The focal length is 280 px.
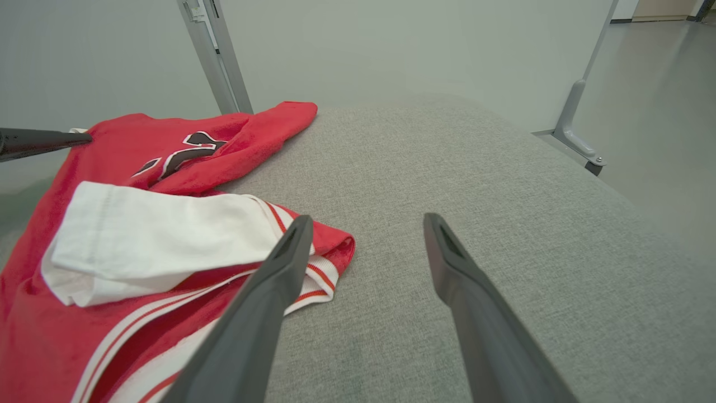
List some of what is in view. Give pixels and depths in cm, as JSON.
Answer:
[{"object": "grey post", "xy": [211, 58], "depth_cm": 59.7}]

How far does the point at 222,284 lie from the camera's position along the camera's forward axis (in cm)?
16.5

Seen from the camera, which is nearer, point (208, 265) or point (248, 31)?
point (208, 265)

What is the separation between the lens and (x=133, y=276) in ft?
0.484

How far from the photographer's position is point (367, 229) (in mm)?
219

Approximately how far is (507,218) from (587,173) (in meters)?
0.139

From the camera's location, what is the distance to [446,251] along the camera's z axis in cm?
8.4

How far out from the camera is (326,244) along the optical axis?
0.180 metres

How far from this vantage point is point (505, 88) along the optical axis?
0.804 meters

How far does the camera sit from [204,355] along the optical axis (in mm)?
55

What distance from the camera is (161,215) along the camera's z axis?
170 millimetres

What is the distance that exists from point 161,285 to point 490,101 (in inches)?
35.78

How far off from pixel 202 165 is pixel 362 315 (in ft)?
0.639

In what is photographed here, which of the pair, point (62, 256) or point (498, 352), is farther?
point (62, 256)

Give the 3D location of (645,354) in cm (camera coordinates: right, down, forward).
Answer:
(16.9, 9.0, 14.9)

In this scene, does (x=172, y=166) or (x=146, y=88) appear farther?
(x=146, y=88)

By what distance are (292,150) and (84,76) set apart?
1.929 feet

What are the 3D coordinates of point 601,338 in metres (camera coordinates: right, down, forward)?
(0.146, 0.083, 0.156)
